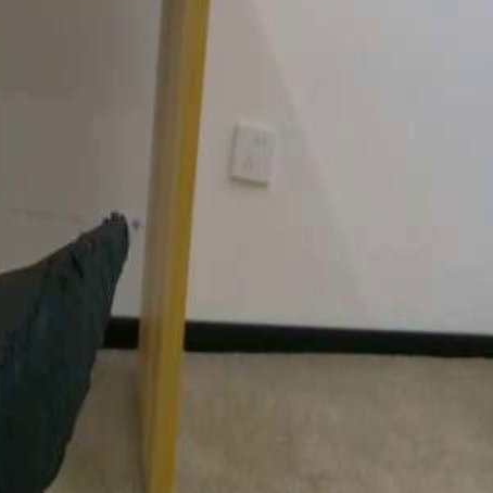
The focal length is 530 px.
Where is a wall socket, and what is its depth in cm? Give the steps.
Pixel: (253, 138)
Edges: (232, 150), (272, 156)
Span in pixels = √((272 − 232)² + (156 − 150)²) = 40 px
Real span ≈ 8.4 cm
Depth = focal length × real span ÷ span in pixels = 530 × 8.4 ÷ 40 = 111.3 cm
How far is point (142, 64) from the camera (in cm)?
102.1
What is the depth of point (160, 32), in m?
0.971
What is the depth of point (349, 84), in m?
1.153
